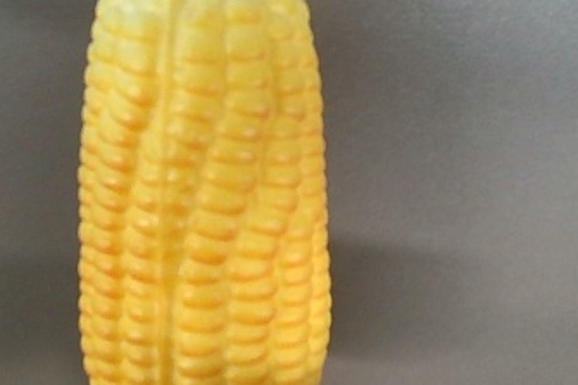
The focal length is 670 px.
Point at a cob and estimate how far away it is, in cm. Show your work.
Position in the image: (206, 263)
Edges: (80, 174), (323, 174)
Size in pixels = 323 − 80 = 243 px
True size ≈ 4.1 cm
Depth = focal length × true size ÷ size in pixels = 670 × 4.1 ÷ 243 = 11.3 cm
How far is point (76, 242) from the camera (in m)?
0.181
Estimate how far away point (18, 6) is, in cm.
15.9
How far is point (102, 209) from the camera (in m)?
0.111
